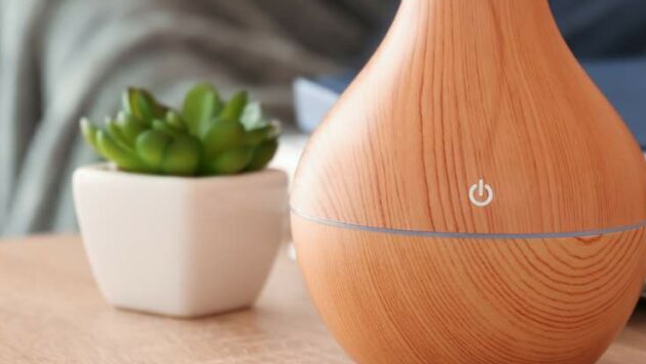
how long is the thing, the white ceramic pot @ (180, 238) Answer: I'd put the white ceramic pot @ (180, 238) at 2.4 inches.
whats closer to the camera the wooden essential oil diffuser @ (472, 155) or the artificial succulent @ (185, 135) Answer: The wooden essential oil diffuser is closer to the camera.
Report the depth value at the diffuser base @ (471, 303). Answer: I'd say 22.8 inches.
